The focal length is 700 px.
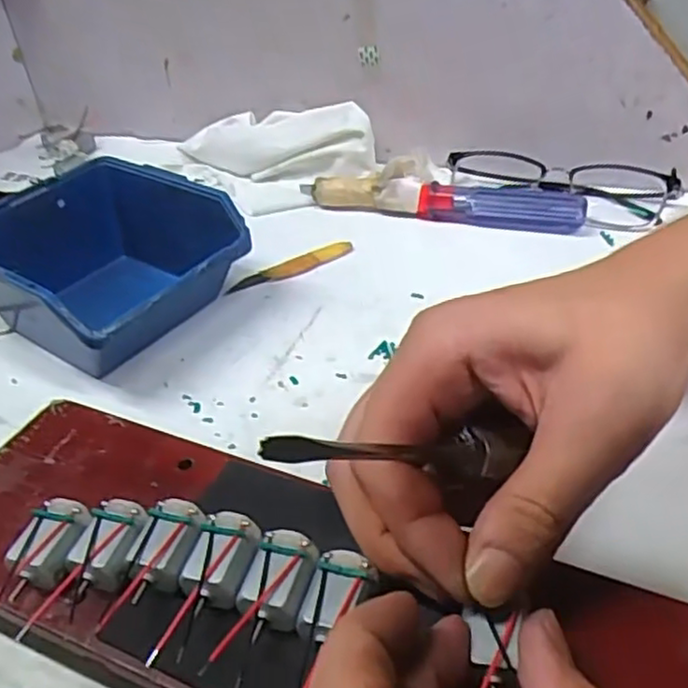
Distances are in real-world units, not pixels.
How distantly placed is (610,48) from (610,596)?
33.7cm

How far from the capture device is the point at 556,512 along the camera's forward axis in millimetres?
188

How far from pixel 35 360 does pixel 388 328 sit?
0.186 m

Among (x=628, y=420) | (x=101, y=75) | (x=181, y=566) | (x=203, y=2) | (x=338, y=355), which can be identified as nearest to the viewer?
(x=628, y=420)

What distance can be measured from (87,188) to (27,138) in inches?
8.70

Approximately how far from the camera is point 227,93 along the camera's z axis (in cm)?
52.0

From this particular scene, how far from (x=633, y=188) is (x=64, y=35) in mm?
448

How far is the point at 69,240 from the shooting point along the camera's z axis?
426 millimetres

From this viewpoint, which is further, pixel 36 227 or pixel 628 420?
pixel 36 227

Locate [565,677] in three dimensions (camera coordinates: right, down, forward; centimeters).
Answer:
(5.5, 8.3, 17.4)

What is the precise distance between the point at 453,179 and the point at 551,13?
0.378ft

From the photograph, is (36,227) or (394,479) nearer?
(394,479)

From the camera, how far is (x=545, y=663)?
0.177m

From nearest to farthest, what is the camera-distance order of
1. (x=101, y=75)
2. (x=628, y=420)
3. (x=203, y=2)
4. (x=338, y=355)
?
(x=628, y=420)
(x=338, y=355)
(x=203, y=2)
(x=101, y=75)

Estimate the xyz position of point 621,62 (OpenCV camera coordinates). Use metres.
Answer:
(0.167, -0.170, 0.421)

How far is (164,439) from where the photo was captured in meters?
0.278

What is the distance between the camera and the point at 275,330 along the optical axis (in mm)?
369

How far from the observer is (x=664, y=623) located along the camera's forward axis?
20.6cm

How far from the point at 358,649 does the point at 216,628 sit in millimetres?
74

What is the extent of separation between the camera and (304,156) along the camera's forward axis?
0.484 meters

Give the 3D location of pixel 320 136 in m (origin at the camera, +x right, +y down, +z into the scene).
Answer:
(-0.016, -0.142, 0.478)

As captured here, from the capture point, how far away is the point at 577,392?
0.628ft

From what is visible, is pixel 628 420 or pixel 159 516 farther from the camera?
pixel 159 516
